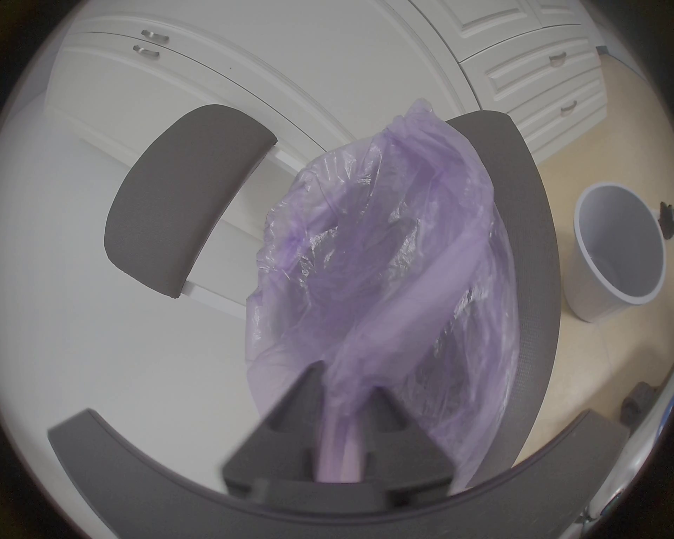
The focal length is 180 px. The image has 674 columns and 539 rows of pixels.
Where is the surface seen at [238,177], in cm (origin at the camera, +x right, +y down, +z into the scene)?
(-18.3, -17.3, 29.0)

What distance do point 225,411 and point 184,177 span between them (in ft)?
2.225

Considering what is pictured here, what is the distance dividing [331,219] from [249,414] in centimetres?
68.5

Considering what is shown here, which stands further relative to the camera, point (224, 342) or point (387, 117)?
point (224, 342)

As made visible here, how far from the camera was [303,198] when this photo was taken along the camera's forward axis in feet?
0.658

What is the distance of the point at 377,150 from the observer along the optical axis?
17.6cm

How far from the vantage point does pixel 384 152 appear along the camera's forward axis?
17.1 cm

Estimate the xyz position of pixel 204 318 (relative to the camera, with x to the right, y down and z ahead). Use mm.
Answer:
(-487, 178, 560)

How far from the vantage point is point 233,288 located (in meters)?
0.652

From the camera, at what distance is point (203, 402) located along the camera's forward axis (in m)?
0.419

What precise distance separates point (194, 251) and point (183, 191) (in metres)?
0.105

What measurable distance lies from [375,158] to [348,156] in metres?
0.032

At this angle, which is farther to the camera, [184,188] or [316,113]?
[316,113]

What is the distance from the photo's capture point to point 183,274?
0.823ft

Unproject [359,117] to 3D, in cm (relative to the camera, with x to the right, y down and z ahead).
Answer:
(5.3, -35.9, 34.6)

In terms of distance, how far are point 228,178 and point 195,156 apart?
7.8cm

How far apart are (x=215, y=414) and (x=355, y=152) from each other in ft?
2.557

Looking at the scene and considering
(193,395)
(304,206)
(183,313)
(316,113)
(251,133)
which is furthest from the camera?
(183,313)

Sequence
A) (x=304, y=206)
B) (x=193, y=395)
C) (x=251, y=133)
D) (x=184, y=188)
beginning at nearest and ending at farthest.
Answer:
(x=304, y=206) → (x=184, y=188) → (x=251, y=133) → (x=193, y=395)

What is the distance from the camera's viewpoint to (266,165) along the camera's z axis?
0.398 meters

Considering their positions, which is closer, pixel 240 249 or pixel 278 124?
pixel 278 124

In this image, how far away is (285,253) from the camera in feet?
0.680

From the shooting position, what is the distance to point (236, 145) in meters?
0.280
